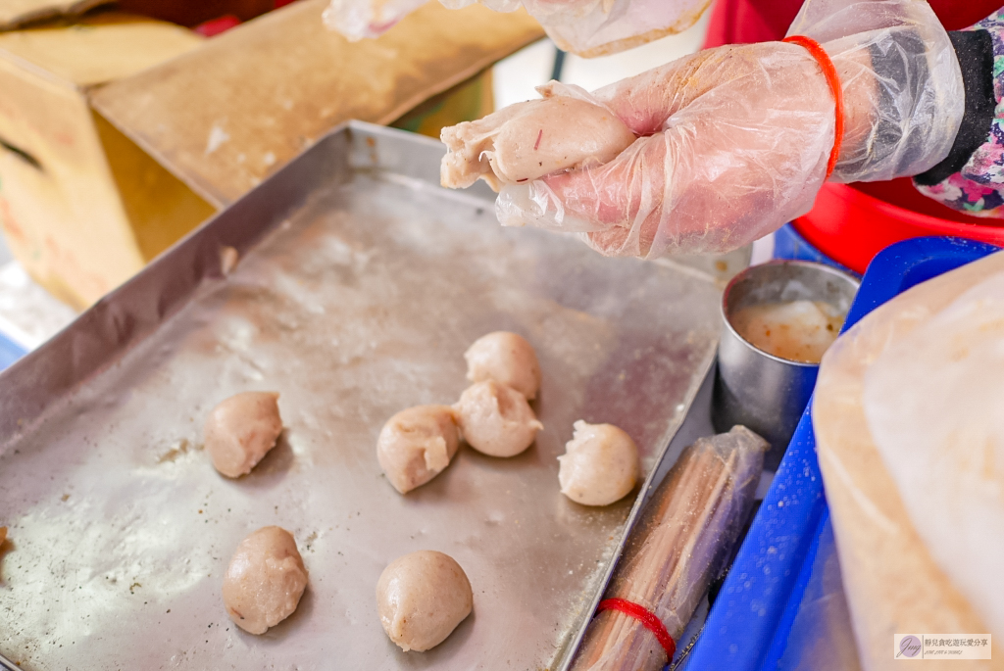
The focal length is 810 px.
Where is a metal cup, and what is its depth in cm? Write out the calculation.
Pixel: (762, 371)
Edge pixels: (764, 465), (796, 261)
Span in the image = sqrt((796 - 764)**2 + (465 - 261)**2) = 206 px
Real span ~ 11.0 cm
Depth = focal length * real span / span in the image = 810 * 11.0 / 206 = 43.3 cm
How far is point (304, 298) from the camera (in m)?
0.533
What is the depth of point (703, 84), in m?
0.366
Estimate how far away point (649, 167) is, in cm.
34.6
